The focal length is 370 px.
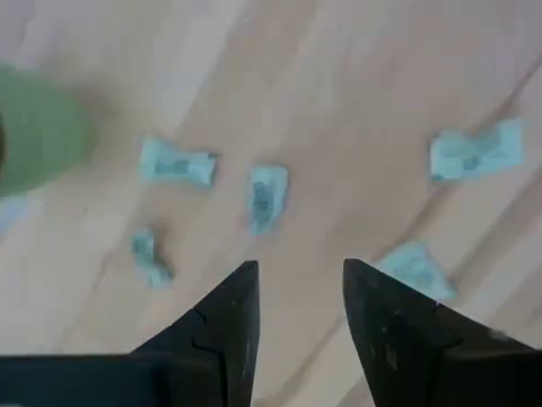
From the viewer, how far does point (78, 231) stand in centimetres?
31.1

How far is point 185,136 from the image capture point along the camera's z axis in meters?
0.281

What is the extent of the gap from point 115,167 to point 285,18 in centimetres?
17.3

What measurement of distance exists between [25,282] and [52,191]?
9.4 centimetres

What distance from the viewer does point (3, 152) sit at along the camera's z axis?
190 millimetres

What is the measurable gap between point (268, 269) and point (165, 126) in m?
0.139

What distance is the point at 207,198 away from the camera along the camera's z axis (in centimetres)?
28.9

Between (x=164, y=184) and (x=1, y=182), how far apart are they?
113 mm

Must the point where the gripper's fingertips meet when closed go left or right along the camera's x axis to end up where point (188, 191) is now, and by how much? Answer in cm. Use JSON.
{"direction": "left", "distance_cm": 7.5}

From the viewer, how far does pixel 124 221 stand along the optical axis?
0.303 meters

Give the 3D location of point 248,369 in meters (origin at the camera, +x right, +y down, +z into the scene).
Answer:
(-0.005, 0.038, 0.083)

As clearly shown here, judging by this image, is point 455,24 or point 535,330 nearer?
point 455,24

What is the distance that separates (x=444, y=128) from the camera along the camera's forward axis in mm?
257

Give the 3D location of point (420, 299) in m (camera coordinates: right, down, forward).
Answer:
(0.032, 0.020, 0.077)

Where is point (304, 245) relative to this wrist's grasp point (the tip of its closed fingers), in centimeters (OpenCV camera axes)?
(1.8, 1.3, 17.8)

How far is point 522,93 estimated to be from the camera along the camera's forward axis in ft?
0.808

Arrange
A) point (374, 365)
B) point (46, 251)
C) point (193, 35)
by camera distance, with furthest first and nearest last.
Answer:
point (46, 251) → point (193, 35) → point (374, 365)

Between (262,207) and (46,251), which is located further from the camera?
(46,251)

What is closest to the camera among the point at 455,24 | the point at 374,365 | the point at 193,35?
the point at 374,365

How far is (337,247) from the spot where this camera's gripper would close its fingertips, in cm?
18.1

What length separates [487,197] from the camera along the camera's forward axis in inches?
10.35

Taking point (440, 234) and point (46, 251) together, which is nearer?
point (440, 234)

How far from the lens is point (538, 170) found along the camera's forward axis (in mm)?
255

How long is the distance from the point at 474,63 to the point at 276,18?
138 millimetres

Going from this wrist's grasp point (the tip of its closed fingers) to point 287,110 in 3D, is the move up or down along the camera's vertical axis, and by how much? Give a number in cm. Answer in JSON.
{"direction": "up", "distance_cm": 8.8}

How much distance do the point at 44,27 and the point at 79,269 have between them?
198 mm

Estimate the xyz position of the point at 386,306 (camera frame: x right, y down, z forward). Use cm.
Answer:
(2.4, 2.1, 7.5)
